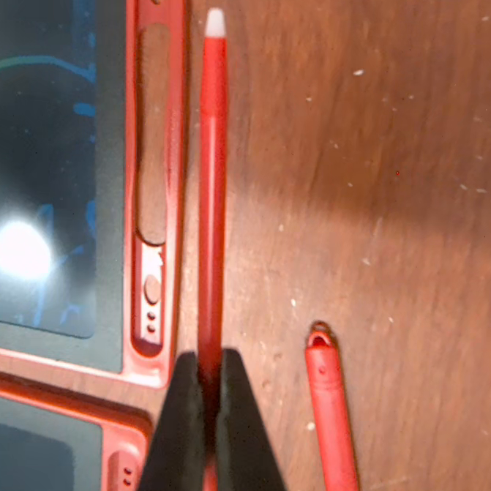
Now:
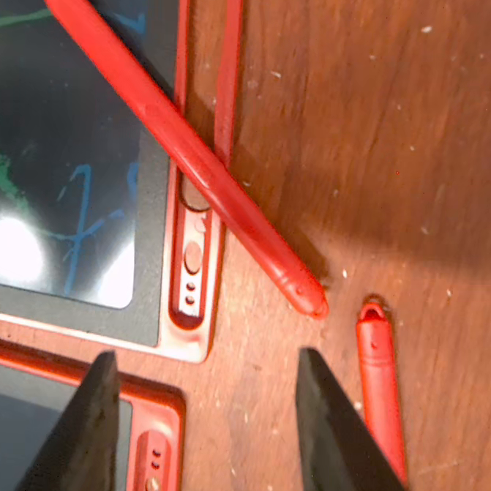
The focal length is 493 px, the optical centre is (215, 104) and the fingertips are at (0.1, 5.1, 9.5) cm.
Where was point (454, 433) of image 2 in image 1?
[402, 451]
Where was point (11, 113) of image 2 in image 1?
out of view
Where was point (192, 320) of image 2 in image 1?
[153, 347]
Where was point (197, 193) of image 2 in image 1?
[152, 228]
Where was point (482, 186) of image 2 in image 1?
[417, 219]
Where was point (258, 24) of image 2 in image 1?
[201, 69]
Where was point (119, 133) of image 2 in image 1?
[77, 175]
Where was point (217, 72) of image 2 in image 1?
[165, 115]
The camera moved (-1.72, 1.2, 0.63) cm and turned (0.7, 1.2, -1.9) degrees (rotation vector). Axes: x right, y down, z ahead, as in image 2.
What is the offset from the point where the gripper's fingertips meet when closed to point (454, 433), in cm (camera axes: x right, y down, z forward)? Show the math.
Match in image 1: (402, 451)
Lens distortion: small
Without the rotation = (402, 451) rotated by (-0.7, -1.2, 1.9) degrees = (380, 463)
Shift in x = 380 - 454 = -74 px
Pixels from centre = 380 - 215 = 165 px
Depth = (focal length · move right - pixels from centre · move ahead) / shift = (493 · (-1.72) - 165 · 0.63) / (-74) = (-847.96 - 103.95) / (-74) = -951.91 / (-74) = 12.9 cm
Right of the camera ≈ 6.3 cm
Down from the camera ≈ 8.1 cm
Offset = (right, down, depth) - fingertips = (6.3, 8.1, 12.9) - (0.1, 5.1, 9.5) = (6.2, 3.0, 3.4) cm
Between the fingers? no
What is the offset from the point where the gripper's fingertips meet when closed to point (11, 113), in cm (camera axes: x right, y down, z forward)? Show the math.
Match in image 1: out of view, so can't triangulate
Depth ≈ 14.2 cm
Right of the camera = (x - centre x) · depth / focal length = (11 - 215) · 14.2 / 493 = -5.9 cm
Down from the camera = (y - centre y) · depth / focal length = (113 - 104) · 14.2 / 493 = 0.3 cm
Offset = (right, down, depth) - fingertips = (-5.9, 0.3, 14.2) - (0.1, 5.1, 9.5) = (-6.0, -4.8, 4.7) cm
Between the fingers? no
